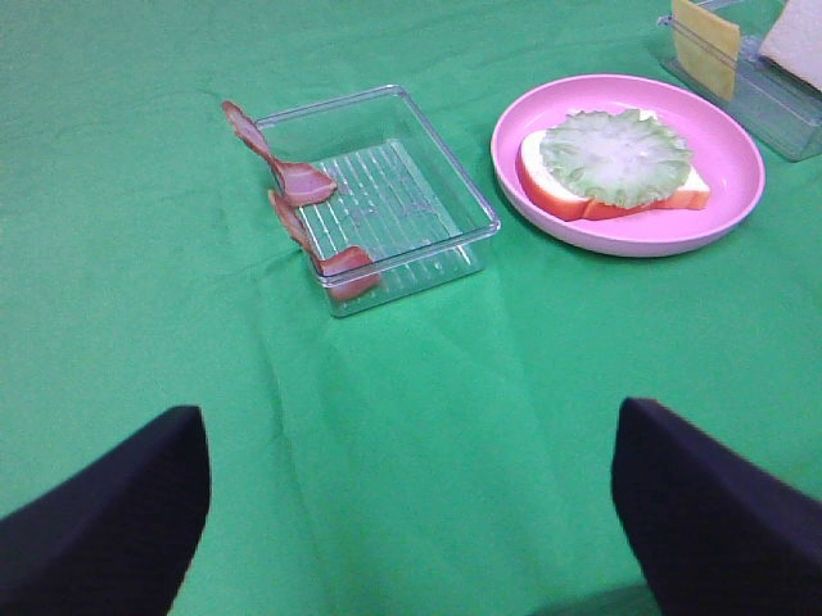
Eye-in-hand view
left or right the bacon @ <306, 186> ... left
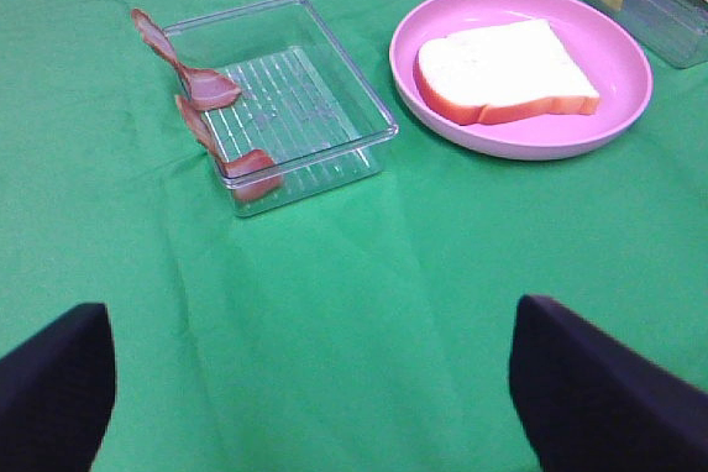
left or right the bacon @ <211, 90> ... left
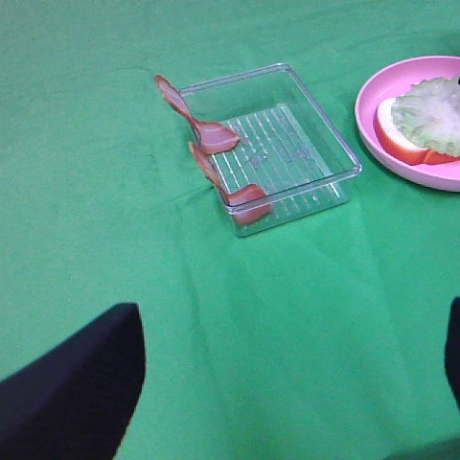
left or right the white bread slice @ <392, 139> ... right
